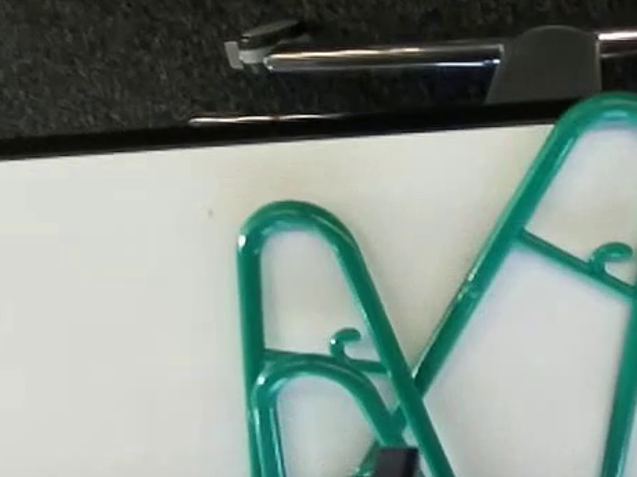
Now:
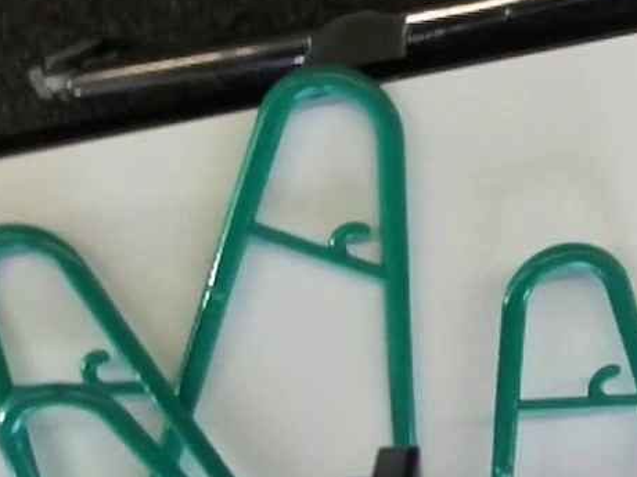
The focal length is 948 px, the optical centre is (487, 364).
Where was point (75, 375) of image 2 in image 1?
[324, 348]
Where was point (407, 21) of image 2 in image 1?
[600, 38]
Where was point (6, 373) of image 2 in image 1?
[261, 338]
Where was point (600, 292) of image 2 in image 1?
out of view
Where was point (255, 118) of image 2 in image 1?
[549, 133]
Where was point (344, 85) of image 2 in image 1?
out of view
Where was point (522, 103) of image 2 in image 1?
out of view
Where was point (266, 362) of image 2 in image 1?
[502, 363]
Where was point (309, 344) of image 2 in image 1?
[547, 352]
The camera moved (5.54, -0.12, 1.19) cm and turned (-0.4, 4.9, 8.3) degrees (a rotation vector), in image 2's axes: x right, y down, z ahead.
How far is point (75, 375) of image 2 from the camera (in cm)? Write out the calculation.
Same point in image 1: (324, 348)
Lens distortion: small
Corrected for the turn = (324, 348) rotated by (0.4, -4.9, -8.3) degrees = (238, 371)
Parallax in x = 238 - 75 = 163 px
Pixels from centre = 238 - 487 = -249 px
Depth = (focal length * move right - pixels from centre * move ahead) / parallax = (948 * 5.54 - (-249) * 1.19) / 163 = (5251.92 - (-296.31)) / 163 = 5548.23 / 163 = 34.0 cm
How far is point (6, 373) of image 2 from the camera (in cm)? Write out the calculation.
Same point in image 1: (261, 338)
Lens distortion: small
Corrected for the turn = (261, 338) rotated by (0.4, -4.9, -8.3) degrees = (172, 370)
Parallax in x = 172 - 6 = 166 px
Pixels from centre = 172 - 487 = -315 px
Depth = (focal length * move right - pixels from centre * move ahead) / parallax = (948 * 5.54 - (-315) * 1.19) / 166 = (5251.92 - (-374.85)) / 166 = 5626.77 / 166 = 33.9 cm
